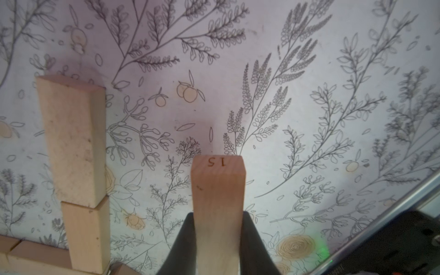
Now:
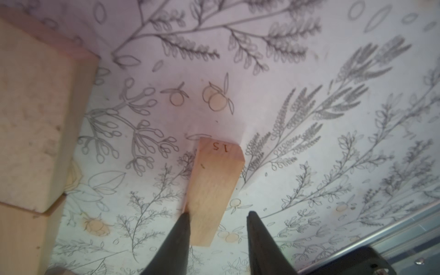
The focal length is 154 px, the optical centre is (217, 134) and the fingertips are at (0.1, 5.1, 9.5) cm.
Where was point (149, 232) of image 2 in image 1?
[174, 221]
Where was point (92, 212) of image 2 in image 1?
[128, 208]
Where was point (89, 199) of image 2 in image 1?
[124, 197]
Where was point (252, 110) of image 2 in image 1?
[219, 92]
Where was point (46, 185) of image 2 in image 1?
[91, 185]
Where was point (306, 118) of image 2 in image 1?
[269, 85]
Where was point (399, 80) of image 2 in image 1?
[346, 22]
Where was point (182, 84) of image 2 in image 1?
[160, 89]
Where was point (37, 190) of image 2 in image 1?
[87, 190]
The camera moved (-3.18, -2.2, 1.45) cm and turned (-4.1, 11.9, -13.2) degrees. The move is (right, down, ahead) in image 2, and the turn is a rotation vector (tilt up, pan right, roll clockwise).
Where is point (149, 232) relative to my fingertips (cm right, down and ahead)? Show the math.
In image 1: (174, 221)
Lens distortion: small
Without the rotation = (174, 221) rotated by (4.1, -11.9, 13.2) degrees = (120, 198)
Parallax in y = 198 - 232 = -34 px
Pixels from centre = 198 - 134 = 64 px
Depth = (focal length × move down - pixels from centre × move ahead) / parallax = (154 × (-2.2) - 64 × 1.45) / (-34) = (-338.8 - 92.8) / (-34) = -431.6 / (-34) = 12.7 cm
Right of the camera ≈ -5.5 cm
Down from the camera ≈ 7.5 cm
From the fingertips = (right, down, depth) - fingertips = (-5.5, 7.5, 12.7) - (0.1, 5.1, 9.5) = (-5.6, 2.4, 3.2) cm
Between the fingers? no
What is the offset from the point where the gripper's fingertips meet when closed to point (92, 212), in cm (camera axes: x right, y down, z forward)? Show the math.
In image 1: (128, 208)
Lens distortion: small
Without the rotation = (128, 208) rotated by (4.1, -11.9, 13.2) degrees = (66, 177)
Parallax in y = 177 - 212 = -35 px
Pixels from centre = 177 - 134 = 43 px
Depth = (focal length × move down - pixels from centre × move ahead) / parallax = (154 × (-2.2) - 43 × 1.45) / (-35) = (-338.8 - 62.35) / (-35) = -401.15 / (-35) = 11.5 cm
Right of the camera ≈ -9.3 cm
Down from the camera ≈ 5.4 cm
From the fingertips = (right, down, depth) - fingertips = (-9.3, 5.4, 11.5) - (0.1, 5.1, 9.5) = (-9.4, 0.3, 2.0) cm
Between the fingers? no
